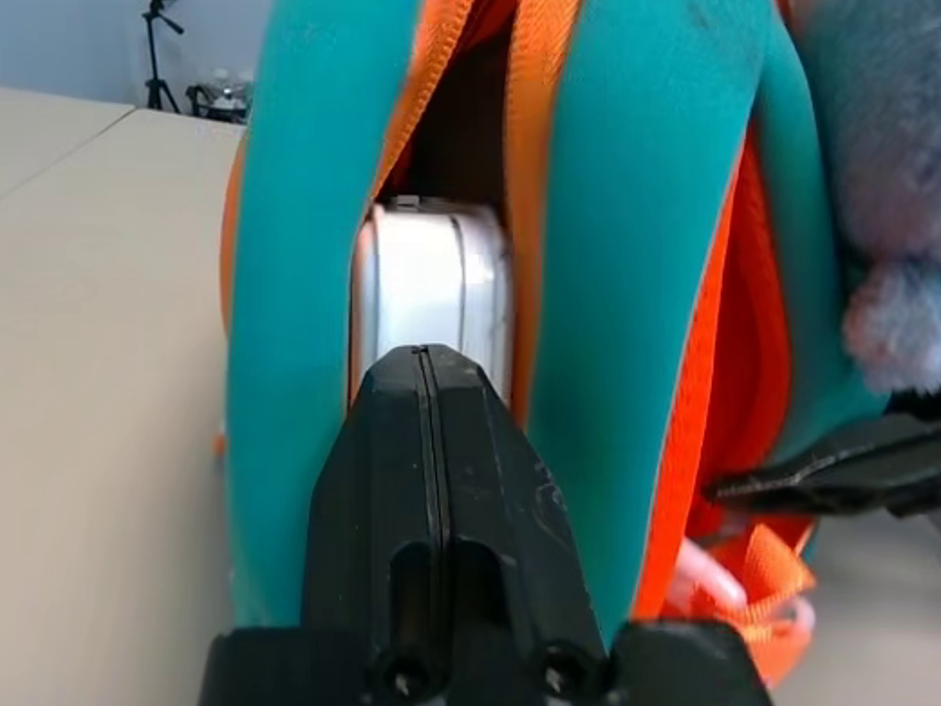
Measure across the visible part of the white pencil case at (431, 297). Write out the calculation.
Actual span ≈ 2.5 cm
Endpoints: (350, 295), (511, 299)
Span in the image = √((511 - 350)² + (299 - 295)²) = 161 px
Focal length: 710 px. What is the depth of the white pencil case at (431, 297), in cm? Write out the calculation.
Distance = focal length · actual span / span in the image = 710 · 2.5 / 161 = 11.0 cm
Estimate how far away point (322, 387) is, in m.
0.111
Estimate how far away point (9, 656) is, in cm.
24.8
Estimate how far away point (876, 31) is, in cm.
10.8
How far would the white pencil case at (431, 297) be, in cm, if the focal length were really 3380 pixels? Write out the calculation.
Distance = focal length · actual span / span in the image = 3380 · 2.5 / 161 = 52.5 cm
